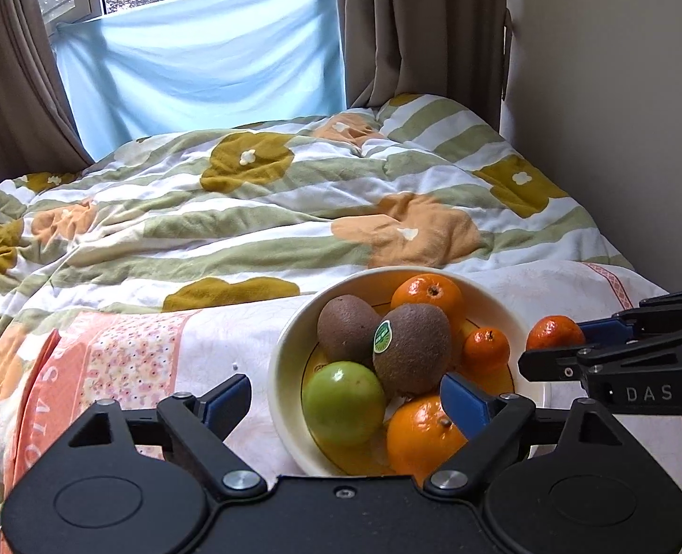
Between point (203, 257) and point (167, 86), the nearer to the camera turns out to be point (203, 257).
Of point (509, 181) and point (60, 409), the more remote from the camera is point (509, 181).
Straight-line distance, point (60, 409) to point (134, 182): 84.4 cm.
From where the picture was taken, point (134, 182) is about 89.3 cm away.
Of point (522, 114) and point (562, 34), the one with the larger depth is point (522, 114).
